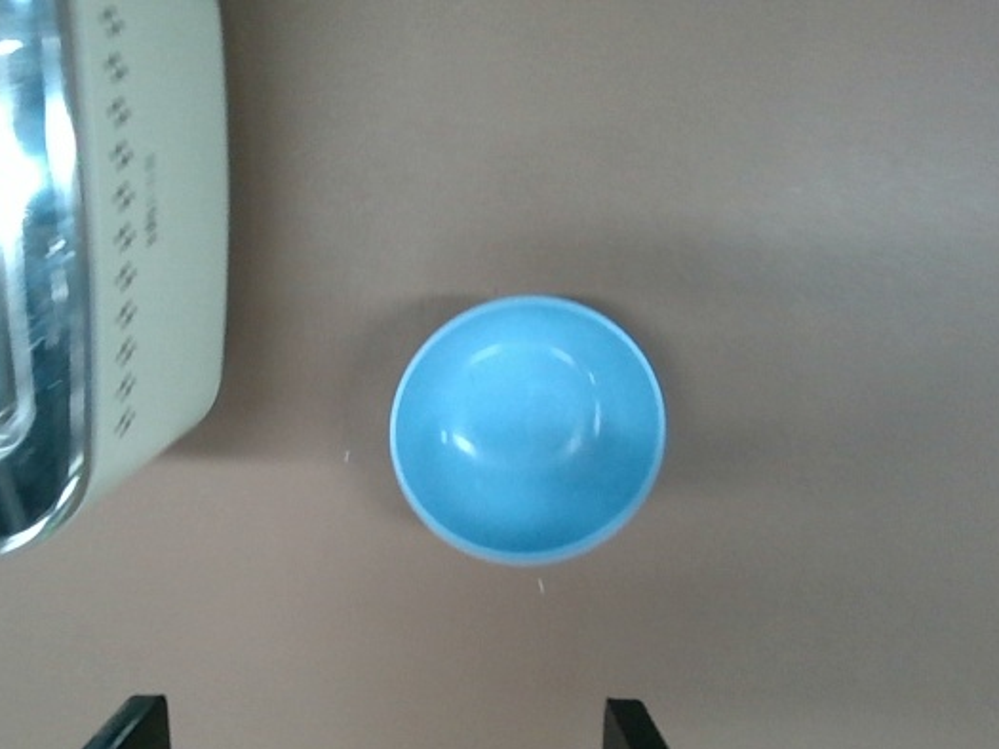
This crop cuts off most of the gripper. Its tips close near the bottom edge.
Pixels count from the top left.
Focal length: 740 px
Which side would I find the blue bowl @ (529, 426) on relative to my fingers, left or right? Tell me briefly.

Right, that's it.

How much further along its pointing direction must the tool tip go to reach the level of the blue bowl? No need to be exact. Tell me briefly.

The blue bowl is 24 cm ahead.

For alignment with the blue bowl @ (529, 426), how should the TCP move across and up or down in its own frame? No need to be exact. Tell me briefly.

Shift 6 cm to the right and 6 cm up.

